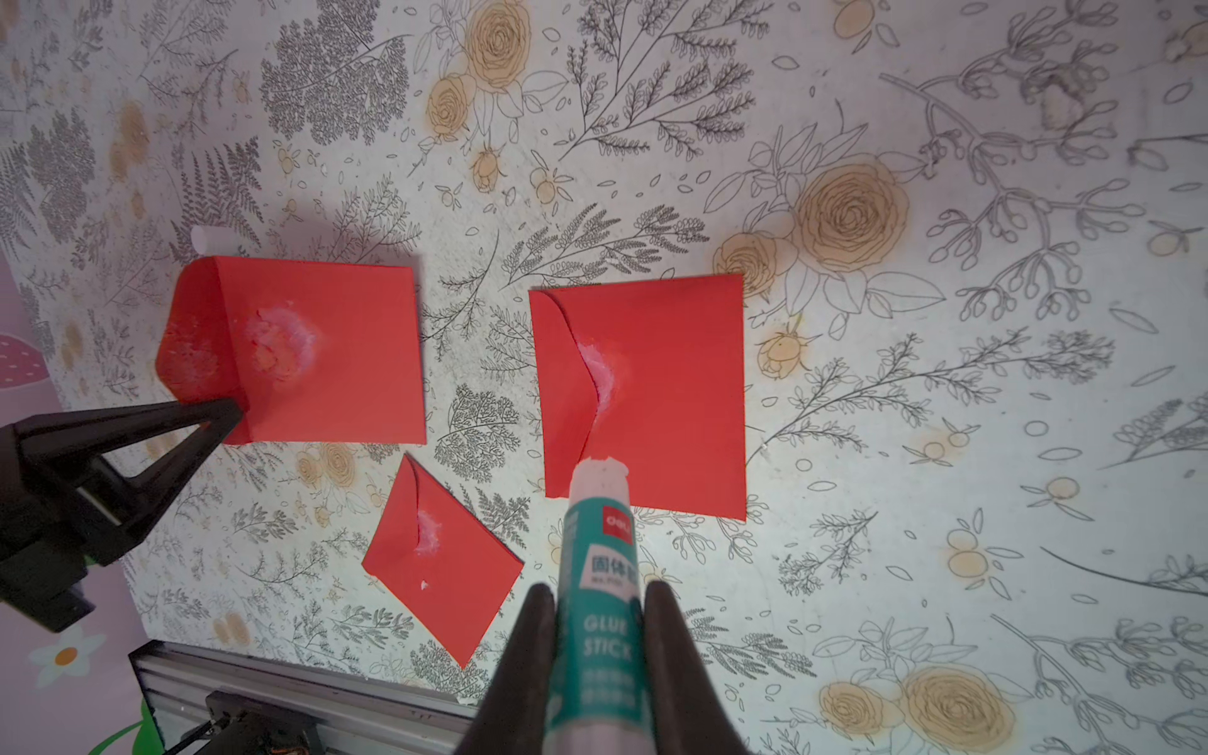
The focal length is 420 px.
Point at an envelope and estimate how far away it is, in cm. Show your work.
Location: (639, 347)
Edge pixels: (635, 282), (645, 506)
Apparent size = sqrt((645 - 635)^2 + (506 - 282)^2) = 224 px
Physical size ≈ 10.7 cm
Distance = focal length * physical size / apparent size = 420 * 10.7 / 224 = 20.1 cm
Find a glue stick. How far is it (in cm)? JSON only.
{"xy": [598, 711], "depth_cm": 6.1}
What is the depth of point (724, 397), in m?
0.196
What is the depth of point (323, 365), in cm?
26.1
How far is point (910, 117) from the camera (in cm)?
15.3
